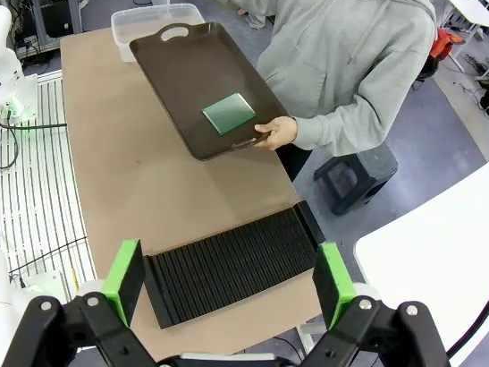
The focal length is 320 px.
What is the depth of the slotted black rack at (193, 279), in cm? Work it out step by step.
Actual span ≈ 17.6 cm
Opposite edges: (224, 231), (247, 297)
Span in pixels = √((247 - 224)² + (297 - 231)²) = 70 px
Distance from the camera = focal length · actual span / span in pixels = 320 · 17.6 / 70 = 80.5 cm
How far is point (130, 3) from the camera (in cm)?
256.5
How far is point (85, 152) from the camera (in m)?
0.873
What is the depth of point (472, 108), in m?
2.846
